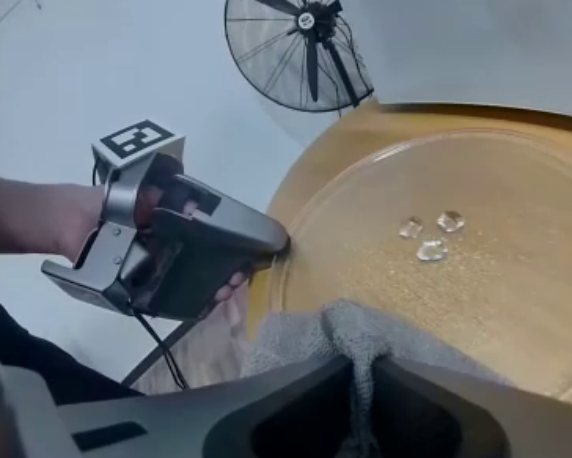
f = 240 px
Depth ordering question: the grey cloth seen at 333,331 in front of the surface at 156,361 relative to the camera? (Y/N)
Y
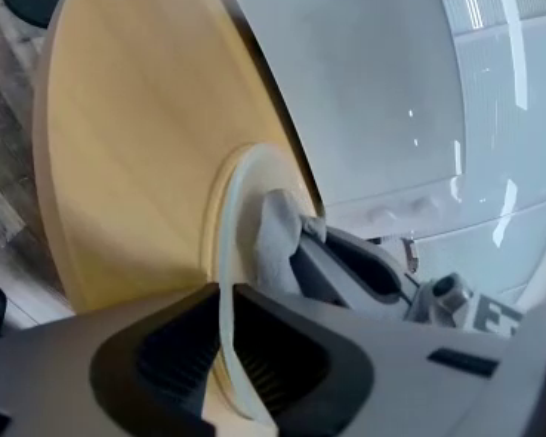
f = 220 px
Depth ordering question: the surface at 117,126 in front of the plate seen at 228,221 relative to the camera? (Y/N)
Y
